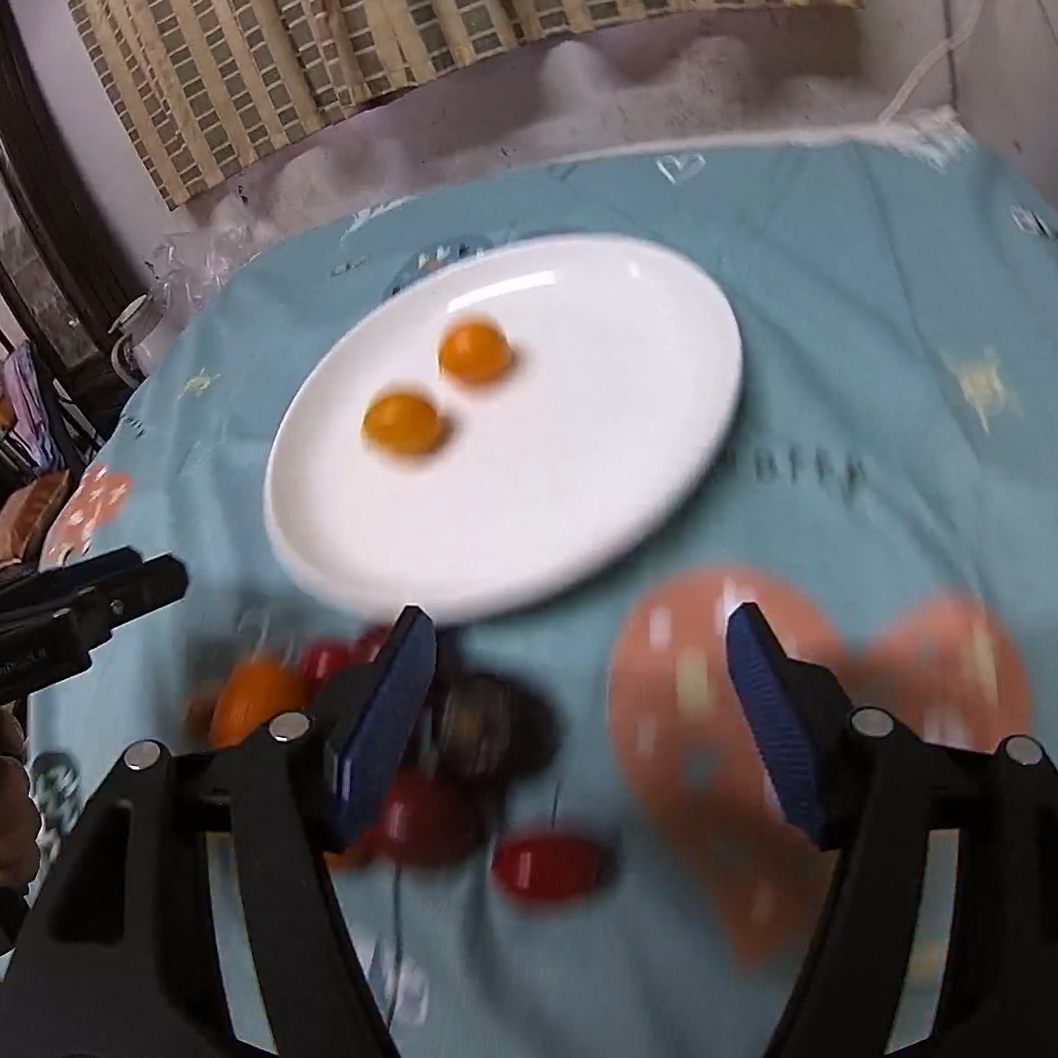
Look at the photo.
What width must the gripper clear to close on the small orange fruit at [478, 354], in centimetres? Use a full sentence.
The physical width of the small orange fruit at [478, 354] comes out to 4.1 cm.

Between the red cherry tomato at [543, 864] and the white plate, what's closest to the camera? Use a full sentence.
Of the red cherry tomato at [543, 864] and the white plate, the lower depth value goes to the red cherry tomato.

